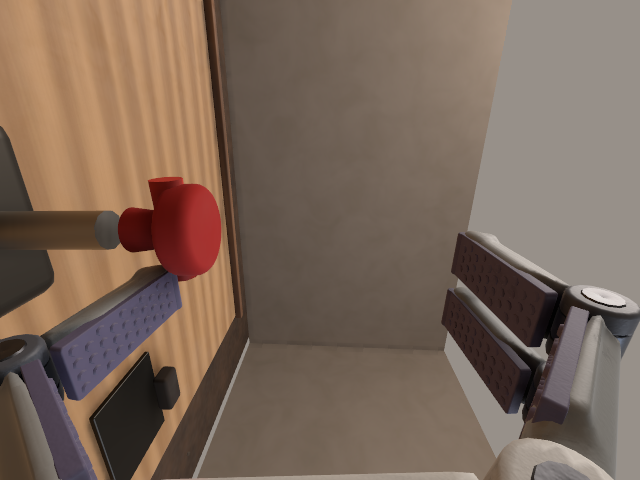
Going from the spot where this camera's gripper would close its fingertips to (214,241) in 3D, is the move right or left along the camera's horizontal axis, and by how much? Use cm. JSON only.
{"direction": "left", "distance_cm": 4.0}

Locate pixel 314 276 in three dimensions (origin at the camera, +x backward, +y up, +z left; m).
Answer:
(-3.639, -0.438, 0.066)

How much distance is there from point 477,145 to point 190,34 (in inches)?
122.99

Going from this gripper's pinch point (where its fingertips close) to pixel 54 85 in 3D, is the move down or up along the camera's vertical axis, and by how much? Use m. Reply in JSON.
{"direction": "up", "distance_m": 0.165}

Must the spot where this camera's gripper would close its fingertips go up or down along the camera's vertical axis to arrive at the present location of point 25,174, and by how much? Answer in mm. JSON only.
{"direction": "up", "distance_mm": 74}

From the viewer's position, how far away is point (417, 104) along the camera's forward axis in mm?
2929

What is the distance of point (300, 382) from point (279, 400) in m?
0.32

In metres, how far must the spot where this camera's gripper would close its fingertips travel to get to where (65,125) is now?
0.33

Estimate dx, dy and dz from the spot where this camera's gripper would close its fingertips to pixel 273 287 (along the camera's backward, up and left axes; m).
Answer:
(-3.588, -0.565, 0.566)

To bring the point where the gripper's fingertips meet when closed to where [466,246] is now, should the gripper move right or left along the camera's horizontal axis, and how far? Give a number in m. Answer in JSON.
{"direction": "right", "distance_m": 0.061}

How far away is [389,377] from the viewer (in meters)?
3.51

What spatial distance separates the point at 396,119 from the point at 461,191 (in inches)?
40.39

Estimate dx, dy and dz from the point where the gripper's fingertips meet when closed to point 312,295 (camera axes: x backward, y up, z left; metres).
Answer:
(-3.604, -0.666, 0.088)

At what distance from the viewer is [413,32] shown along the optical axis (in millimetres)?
2724

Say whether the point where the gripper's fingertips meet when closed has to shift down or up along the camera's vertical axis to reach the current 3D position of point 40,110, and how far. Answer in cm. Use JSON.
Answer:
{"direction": "up", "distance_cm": 13.6}

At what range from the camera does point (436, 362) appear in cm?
374.1

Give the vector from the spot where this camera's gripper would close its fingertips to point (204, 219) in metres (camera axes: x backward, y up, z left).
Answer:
(0.012, 0.025, 0.040)

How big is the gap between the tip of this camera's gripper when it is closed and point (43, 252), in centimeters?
14.3

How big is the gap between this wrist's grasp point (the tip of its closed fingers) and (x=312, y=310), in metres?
3.78

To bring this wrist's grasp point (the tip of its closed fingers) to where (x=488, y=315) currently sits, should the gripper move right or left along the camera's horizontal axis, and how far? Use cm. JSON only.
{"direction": "right", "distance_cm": 6.7}
